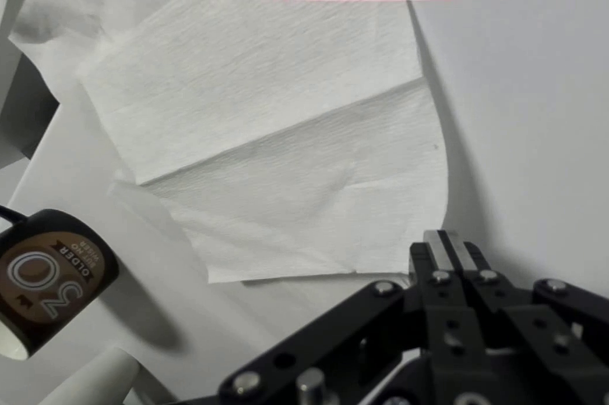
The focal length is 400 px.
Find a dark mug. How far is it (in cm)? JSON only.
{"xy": [52, 280], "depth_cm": 30.7}
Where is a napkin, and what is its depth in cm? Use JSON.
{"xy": [322, 191], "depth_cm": 22.5}
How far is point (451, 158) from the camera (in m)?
0.190
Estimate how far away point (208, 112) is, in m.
0.217
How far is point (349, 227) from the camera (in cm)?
23.5
